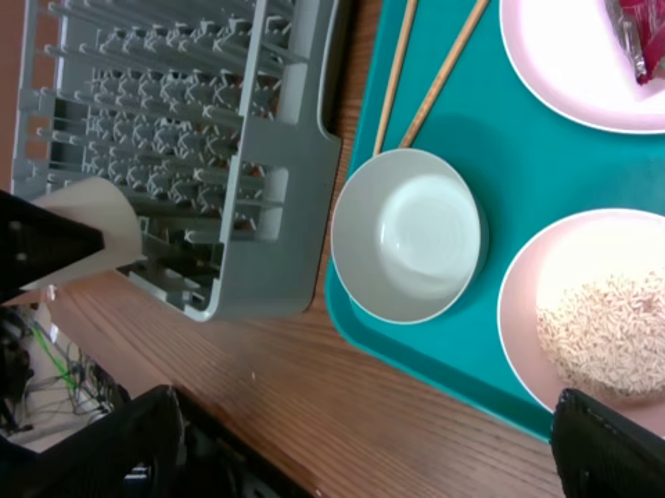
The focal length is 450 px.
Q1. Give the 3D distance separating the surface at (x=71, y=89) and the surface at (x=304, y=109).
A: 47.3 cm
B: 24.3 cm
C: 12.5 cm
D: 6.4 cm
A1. A

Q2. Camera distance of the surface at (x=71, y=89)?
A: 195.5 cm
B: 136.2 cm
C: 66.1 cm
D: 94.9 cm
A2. C

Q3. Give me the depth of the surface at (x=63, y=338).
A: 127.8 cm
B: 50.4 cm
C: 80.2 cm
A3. C

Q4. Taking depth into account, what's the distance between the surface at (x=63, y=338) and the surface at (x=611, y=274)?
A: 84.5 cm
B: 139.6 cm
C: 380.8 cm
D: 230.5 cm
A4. A

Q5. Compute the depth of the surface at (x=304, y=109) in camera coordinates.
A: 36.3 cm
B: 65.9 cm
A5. A

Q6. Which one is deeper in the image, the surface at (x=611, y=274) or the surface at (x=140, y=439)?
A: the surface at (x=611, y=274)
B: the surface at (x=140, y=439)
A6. A

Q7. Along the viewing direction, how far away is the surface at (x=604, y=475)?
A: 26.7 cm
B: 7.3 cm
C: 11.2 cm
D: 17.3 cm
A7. B

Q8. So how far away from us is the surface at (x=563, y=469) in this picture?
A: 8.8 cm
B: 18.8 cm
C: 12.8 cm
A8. A

